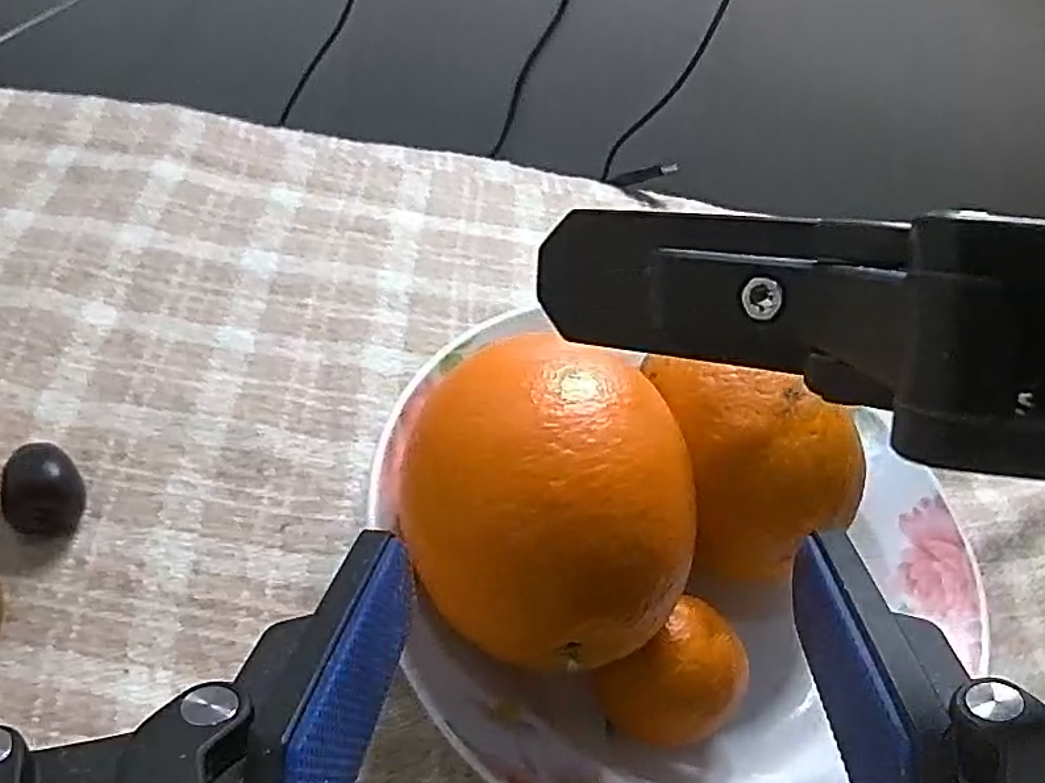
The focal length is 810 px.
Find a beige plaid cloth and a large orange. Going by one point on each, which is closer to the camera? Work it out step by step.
Beige plaid cloth: at (179, 296), depth ≈ 23.7 cm
Large orange: at (545, 498), depth ≈ 14.3 cm
Comparison: 14.3 < 23.7
Closer to the camera: large orange
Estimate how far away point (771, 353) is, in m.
0.091
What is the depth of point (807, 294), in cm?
8.4
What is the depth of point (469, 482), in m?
0.146
